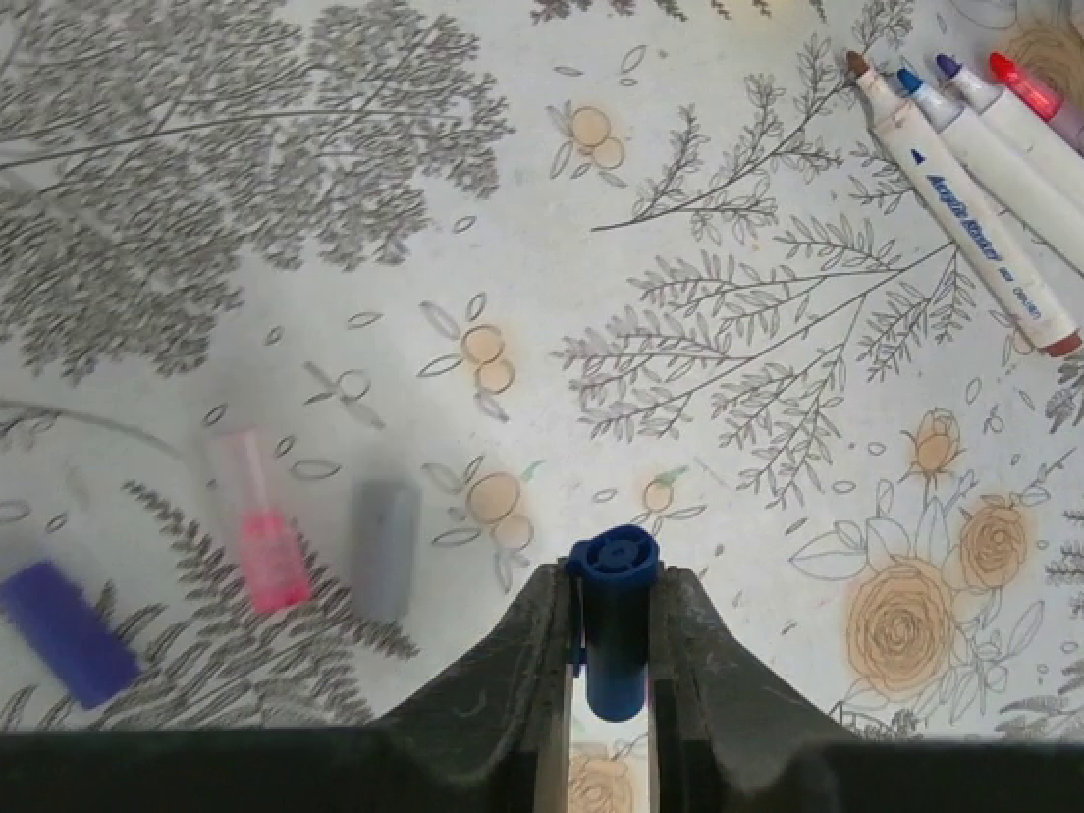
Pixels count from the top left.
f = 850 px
longest side of the blue cap at pixel (x=83, y=652) (cm) ... 3
the pink highlighter at pixel (x=264, y=539) camera range (cm) ... 18
